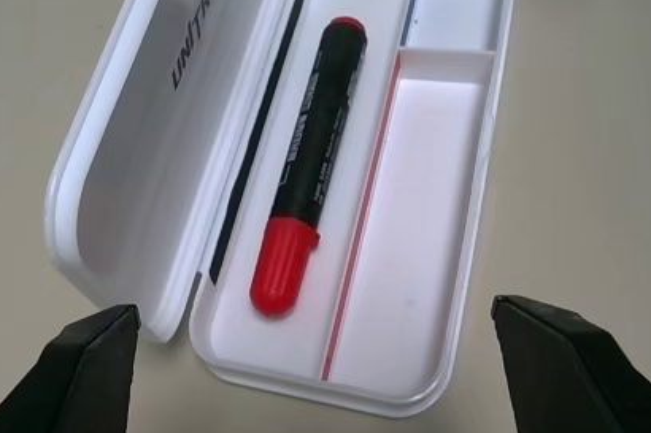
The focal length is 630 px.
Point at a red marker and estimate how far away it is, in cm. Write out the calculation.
Pixel: (288, 245)
Endpoints: (287, 160), (331, 173)
Span in pixels = sqrt((331 - 287)**2 + (173 - 160)**2) = 46 px
Real span ~ 1.7 cm
Distance = focal length * real span / span in pixels = 630 * 1.7 / 46 = 23.3 cm
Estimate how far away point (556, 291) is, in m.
0.209
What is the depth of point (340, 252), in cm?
22.4
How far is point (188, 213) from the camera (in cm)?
21.2
